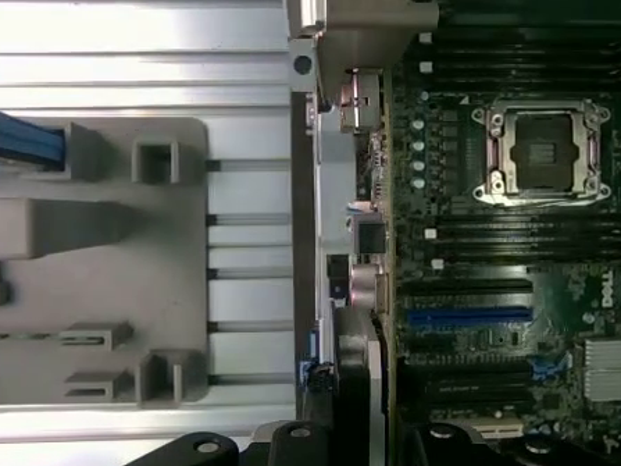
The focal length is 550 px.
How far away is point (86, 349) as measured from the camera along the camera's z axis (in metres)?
0.403

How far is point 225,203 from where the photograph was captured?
0.409 metres

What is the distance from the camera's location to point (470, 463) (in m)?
0.093

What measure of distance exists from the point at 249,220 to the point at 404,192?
0.381 ft

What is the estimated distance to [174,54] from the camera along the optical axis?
404mm

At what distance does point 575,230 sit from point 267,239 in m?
0.225

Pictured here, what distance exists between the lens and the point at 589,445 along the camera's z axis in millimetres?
396

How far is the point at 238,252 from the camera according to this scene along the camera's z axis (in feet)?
1.344

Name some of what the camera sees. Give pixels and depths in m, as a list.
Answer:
- gpu [370,443]: 0.133 m

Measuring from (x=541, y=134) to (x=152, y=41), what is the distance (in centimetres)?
29.1

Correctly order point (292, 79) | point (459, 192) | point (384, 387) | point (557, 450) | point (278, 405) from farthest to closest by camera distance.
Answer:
1. point (278, 405)
2. point (459, 192)
3. point (292, 79)
4. point (384, 387)
5. point (557, 450)

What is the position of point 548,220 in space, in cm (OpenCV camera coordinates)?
(17.2, -0.9, 38.7)

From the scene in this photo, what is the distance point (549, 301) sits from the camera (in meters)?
0.391

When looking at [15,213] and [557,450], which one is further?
[15,213]

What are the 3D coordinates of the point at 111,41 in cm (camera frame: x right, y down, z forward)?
(-14.5, -14.1, 40.4)

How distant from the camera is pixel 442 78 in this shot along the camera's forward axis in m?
0.382

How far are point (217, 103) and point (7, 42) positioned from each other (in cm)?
15.9

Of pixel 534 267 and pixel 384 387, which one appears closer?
pixel 384 387
